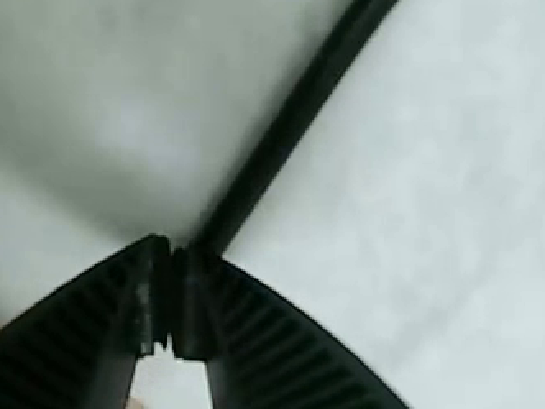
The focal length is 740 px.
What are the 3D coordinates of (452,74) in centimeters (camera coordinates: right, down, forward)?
(2.5, -1.8, 10.3)

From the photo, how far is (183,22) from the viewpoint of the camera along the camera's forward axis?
10.2 cm

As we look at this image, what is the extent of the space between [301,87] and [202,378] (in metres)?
0.067

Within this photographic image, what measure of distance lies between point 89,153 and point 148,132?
1.1 cm

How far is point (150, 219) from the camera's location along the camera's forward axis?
12.2cm

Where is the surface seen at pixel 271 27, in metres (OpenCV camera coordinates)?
(0.000, -0.024, 0.101)

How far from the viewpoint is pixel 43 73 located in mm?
109

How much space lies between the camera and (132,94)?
0.359ft

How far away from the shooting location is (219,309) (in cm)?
10.9

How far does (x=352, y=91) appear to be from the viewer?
0.106 meters

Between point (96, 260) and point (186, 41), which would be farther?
point (96, 260)

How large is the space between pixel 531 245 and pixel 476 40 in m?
0.037

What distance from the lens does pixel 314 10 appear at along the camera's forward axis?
99 mm

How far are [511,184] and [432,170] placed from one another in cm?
1.2

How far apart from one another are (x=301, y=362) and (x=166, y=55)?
0.153 ft

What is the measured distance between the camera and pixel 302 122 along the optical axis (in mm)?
109

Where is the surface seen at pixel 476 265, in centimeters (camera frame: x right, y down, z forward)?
(3.3, 1.0, 12.3)

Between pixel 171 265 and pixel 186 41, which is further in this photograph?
pixel 171 265

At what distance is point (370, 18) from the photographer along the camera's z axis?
9.9 centimetres

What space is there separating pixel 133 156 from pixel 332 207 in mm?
33
